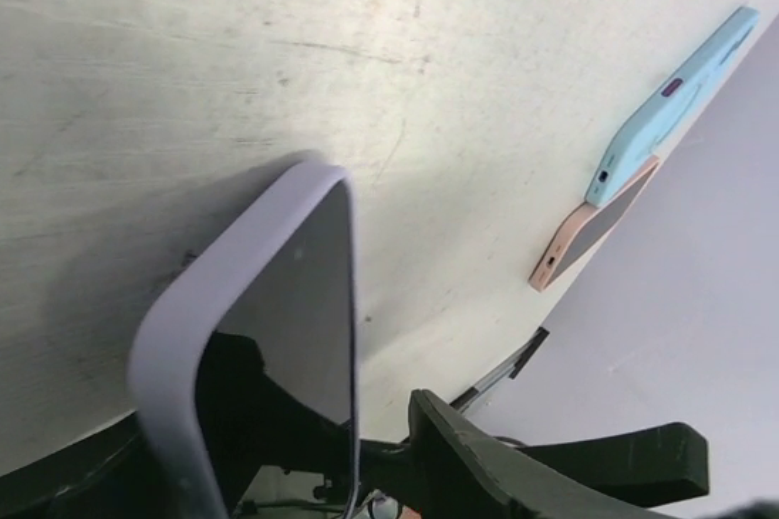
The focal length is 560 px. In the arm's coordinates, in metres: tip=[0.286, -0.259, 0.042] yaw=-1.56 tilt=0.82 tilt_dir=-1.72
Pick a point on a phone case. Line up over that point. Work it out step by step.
Phone case: pixel (175, 397)
Where the gripper would land: (238, 334)
Gap right in the image ≈ -0.031 m
Gap up in the image ≈ 0.053 m (measured parallel to the ground, though from here the point appears below the landing spot)
Image right, in the arm's axes = (cos(yaw), sin(yaw)) = (cos(-1.56), sin(-1.56)) = (0.011, -1.000)
Image up, in the arm's axes = (-sin(yaw), cos(yaw)) = (1.000, 0.011)
Move = gap right × image right + gap up × image up = -0.031 × (0.011, -1.000) + 0.053 × (1.000, 0.011) = (0.053, 0.032) m
Target = tip + move = (0.286, -0.259) + (0.053, 0.032) = (0.339, -0.227) m
Length of the move = √(0.053² + 0.032²) = 0.062 m
Lined up already (within 0.02 m)? 0.062 ≥ 0.02, so no
